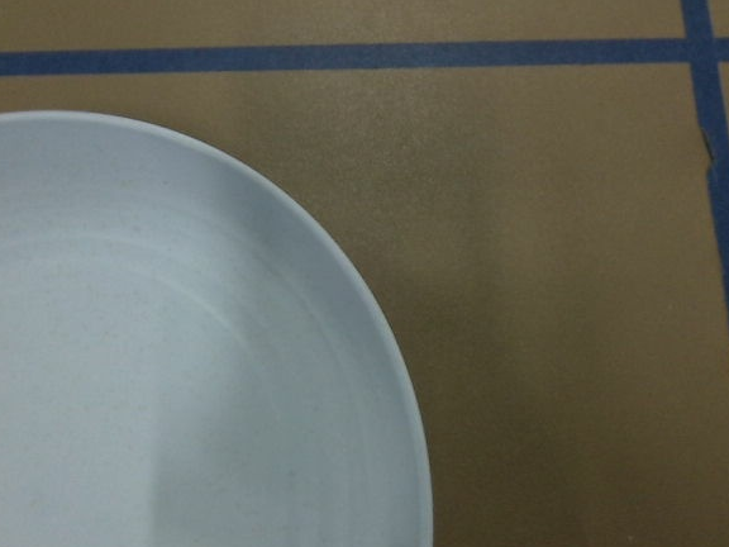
Question: Based on this photo, what's the distance between pixel (423, 521) and pixel (481, 248), in mm? Digits only.
Answer: 88

Question: How far does pixel (475, 65) lie from the point of view of this shot, in mm? Digits only.
Answer: 212

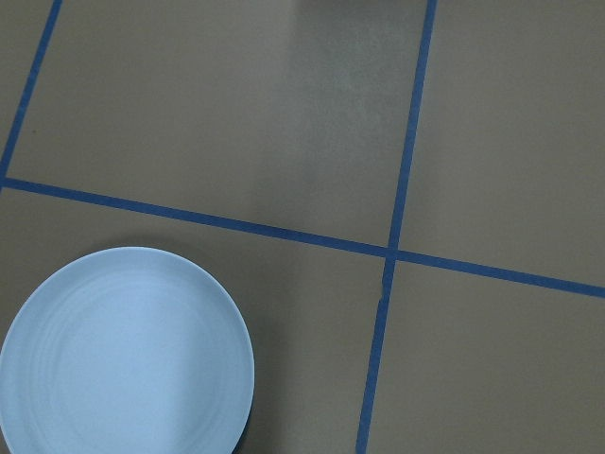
Question: Based on this photo, what's the distance between pixel (13, 226) and pixel (532, 221), in mm? Digits only.
Answer: 519

Question: How far does pixel (532, 221) lie from the point of view of this shot, in mm? Digits only.
Answer: 436

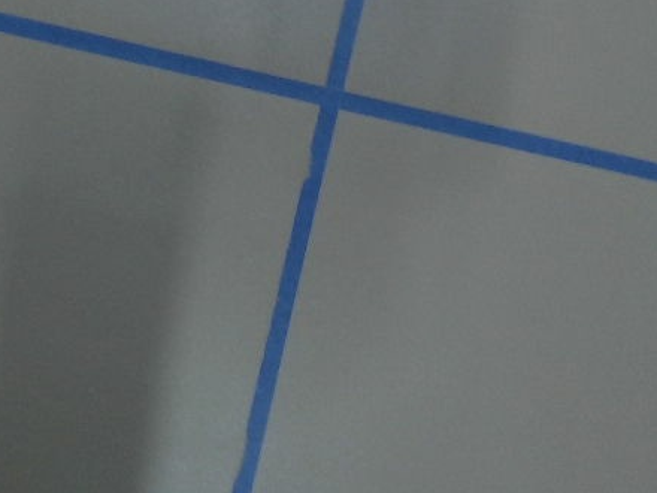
Question: Based on this photo, what's the distance between pixel (278, 14) and pixel (245, 492), in mm? Digits only.
Answer: 250

Question: How far does pixel (36, 338) lie from the point of view of this shot, in mm? Digits only.
Answer: 346

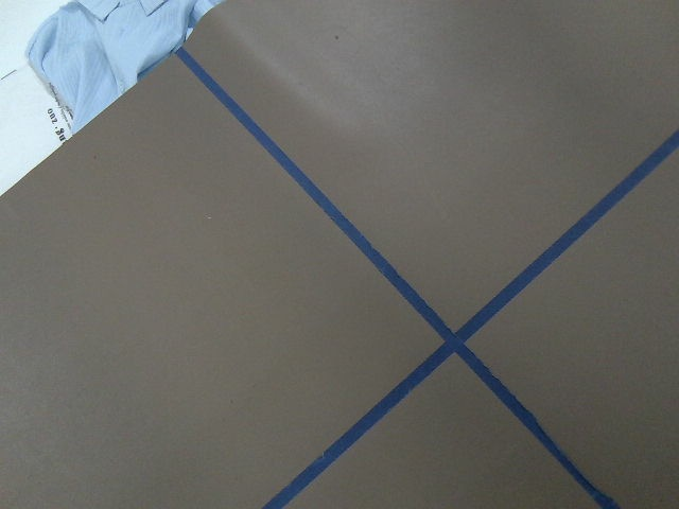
Question: Based on this photo, what's the distance between pixel (22, 284) and pixel (357, 155), in mm? Digits only.
Answer: 327

Question: How far does pixel (357, 155) lie from the point of view of this shot, in mm? Digits only.
Answer: 430

